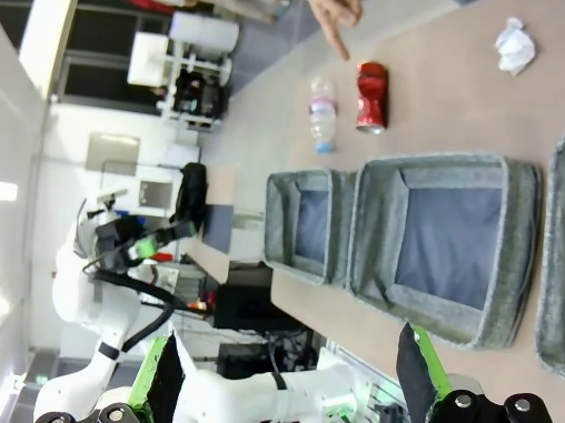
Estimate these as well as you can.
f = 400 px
Q1. Check if the spot at (167,145) is closer to camera than the spot at (291,343).
A1. no

Q2. depth from camera for the spot at (103,28)
(in feet) Leave out the unit.
A2. 15.3

Q3. Who is nearer to the camera, the spot at (194,130) or the spot at (525,208)?
A3. spot at (525,208)

